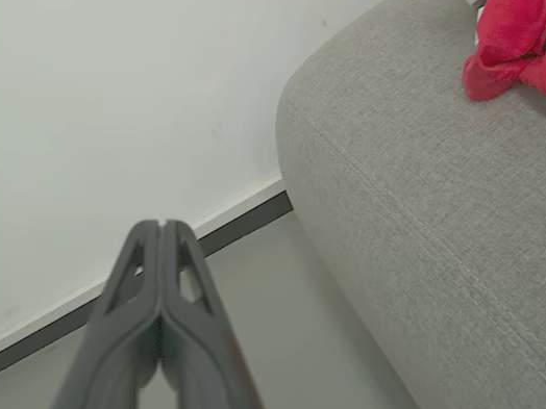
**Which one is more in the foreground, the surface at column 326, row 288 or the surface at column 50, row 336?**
That would be the surface at column 326, row 288.

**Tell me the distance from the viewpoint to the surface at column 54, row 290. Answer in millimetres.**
The surface at column 54, row 290 sits about 831 mm away.

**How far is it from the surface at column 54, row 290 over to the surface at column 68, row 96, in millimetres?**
Estimated: 354 mm.

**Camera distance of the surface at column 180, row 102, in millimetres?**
Roughly 730 mm from the viewpoint.

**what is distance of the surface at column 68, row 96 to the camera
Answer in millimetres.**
Roughly 673 mm from the viewpoint.

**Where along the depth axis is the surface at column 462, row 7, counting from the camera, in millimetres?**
Its depth is about 385 mm.

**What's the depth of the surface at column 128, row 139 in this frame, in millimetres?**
Approximately 734 mm.

